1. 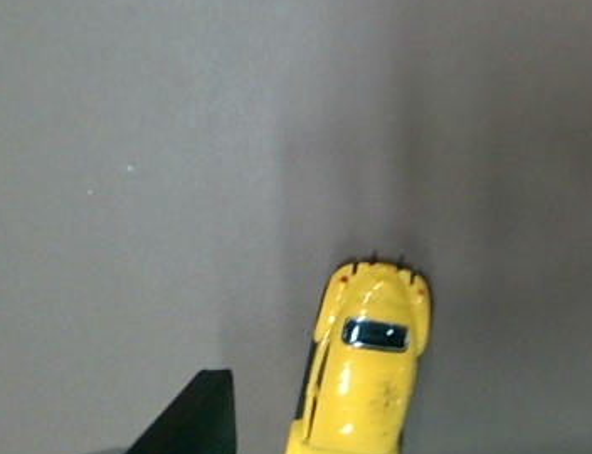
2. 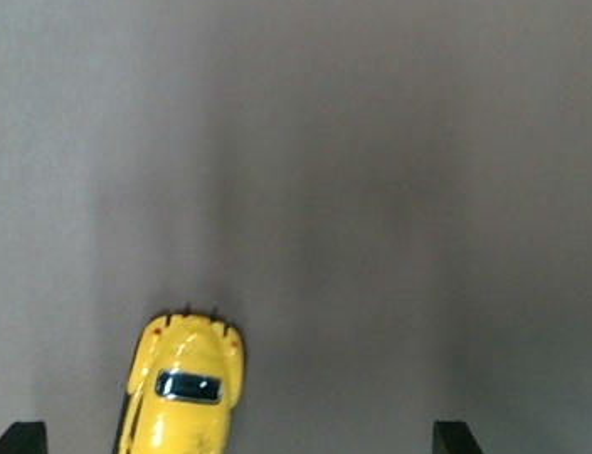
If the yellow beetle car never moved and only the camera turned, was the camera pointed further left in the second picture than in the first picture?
no
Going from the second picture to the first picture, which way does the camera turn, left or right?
left
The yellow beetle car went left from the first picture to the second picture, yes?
yes
